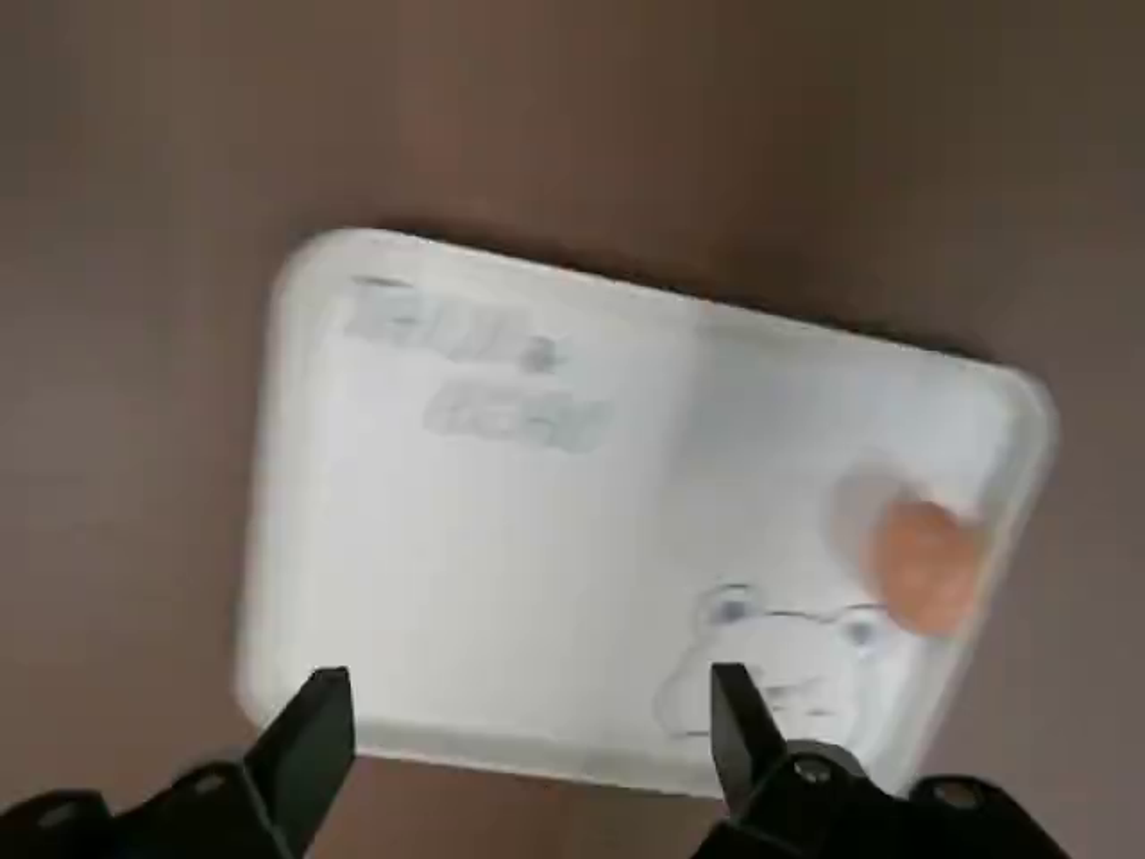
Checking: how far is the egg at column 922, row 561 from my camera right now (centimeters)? Its depth is about 27.7cm.
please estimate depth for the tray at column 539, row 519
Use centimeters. Depth: 29.0cm.
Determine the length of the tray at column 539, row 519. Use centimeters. It's 33.0cm long.
